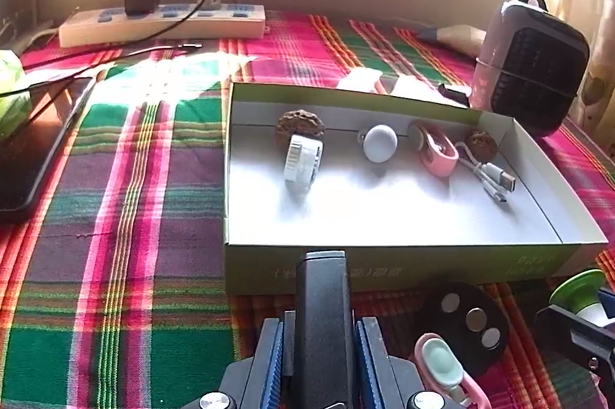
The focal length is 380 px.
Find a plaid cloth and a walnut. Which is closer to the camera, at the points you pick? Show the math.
Plaid cloth: at (110, 251), depth ~ 17.4 cm
Walnut: at (297, 122), depth ~ 23.1 cm
Compare the depths: 17.4 < 23.1
Closer to the camera: plaid cloth
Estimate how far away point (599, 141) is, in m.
0.763
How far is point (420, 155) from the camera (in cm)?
27.3
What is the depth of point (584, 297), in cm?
14.6
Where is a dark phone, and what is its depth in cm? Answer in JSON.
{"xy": [0, 188], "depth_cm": 17.8}
